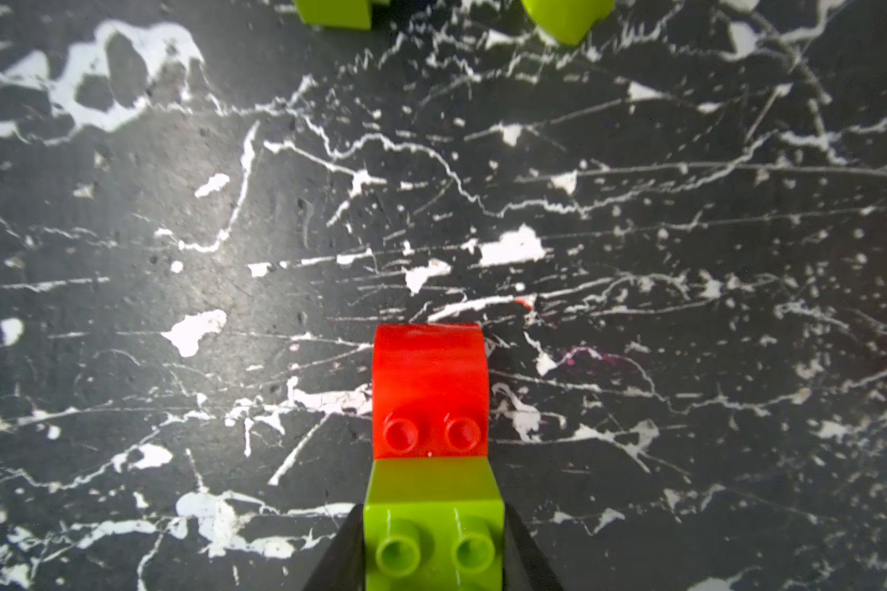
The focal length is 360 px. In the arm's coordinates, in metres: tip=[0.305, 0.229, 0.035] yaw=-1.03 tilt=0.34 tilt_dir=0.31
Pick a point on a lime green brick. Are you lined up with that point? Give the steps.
Lime green brick: at (432, 547)
Spot straight below the gripper: (435, 523)
Offset right in the picture ≈ -0.002 m
Offset up in the picture ≈ 0.006 m (measured in the arm's xy plane; from this camera angle, the point appears below the landing spot)
Picture right, in the arm's axes = (cos(yaw), sin(yaw)) = (cos(-1.03), sin(-1.03)) = (0.515, -0.857)
Picture up, in the arm's axes = (-sin(yaw), cos(yaw)) = (0.857, 0.515)
Move = offset right · picture right + offset up · picture up = -0.002 · (0.515, -0.857) + 0.006 · (0.857, 0.515) = (0.004, 0.005) m
Goal = tip + move = (0.305, 0.229) + (0.004, 0.005) = (0.309, 0.234) m
Distance to move = √(0.004² + 0.005²) = 0.006 m
Lined up (within 0.02 m)? 0.006 < 0.02, so yes
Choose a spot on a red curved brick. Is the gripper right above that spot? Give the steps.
Red curved brick: at (429, 384)
Spot straight below the gripper: (435, 523)
Offset right in the picture ≈ -0.002 m
Offset up in the picture ≈ 0.035 m
Picture right, in the arm's axes = (cos(yaw), sin(yaw)) = (cos(-1.03), sin(-1.03)) = (0.515, -0.857)
Picture up, in the arm's axes = (-sin(yaw), cos(yaw)) = (0.857, 0.515)
Move = offset right · picture right + offset up · picture up = -0.002 · (0.515, -0.857) + 0.035 · (0.857, 0.515) = (0.029, 0.020) m
Goal = tip + move = (0.305, 0.229) + (0.029, 0.020) = (0.334, 0.249) m
Distance to move = √(0.029² + 0.020²) = 0.035 m
Lined up (within 0.02 m)? 0.035 ≥ 0.02, so no
